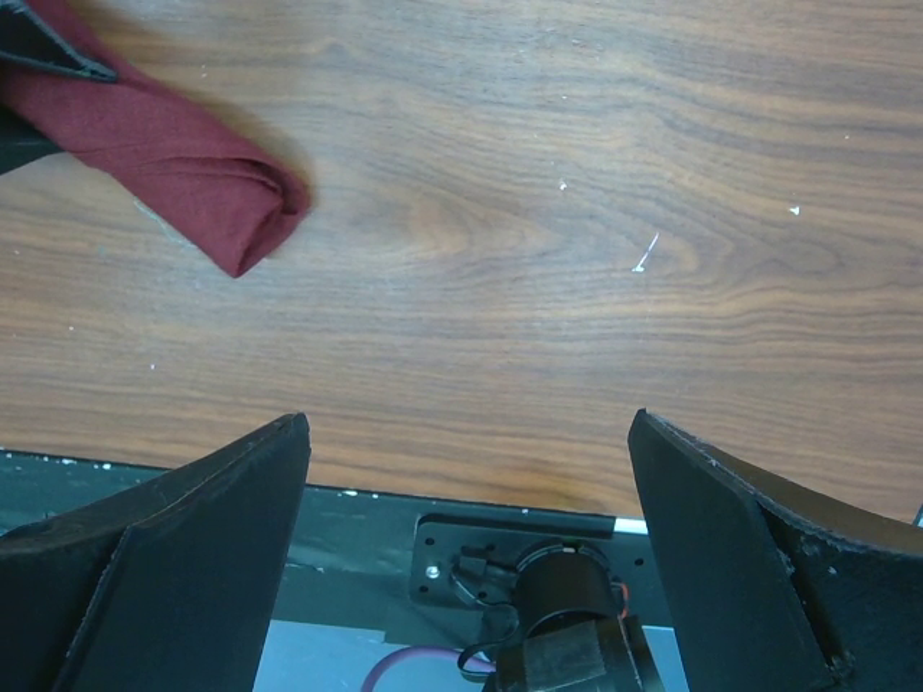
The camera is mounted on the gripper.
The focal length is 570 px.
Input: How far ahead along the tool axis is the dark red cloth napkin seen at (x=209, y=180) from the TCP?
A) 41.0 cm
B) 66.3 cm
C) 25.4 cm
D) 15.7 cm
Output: D)
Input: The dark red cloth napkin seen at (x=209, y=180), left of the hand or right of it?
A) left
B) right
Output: A)
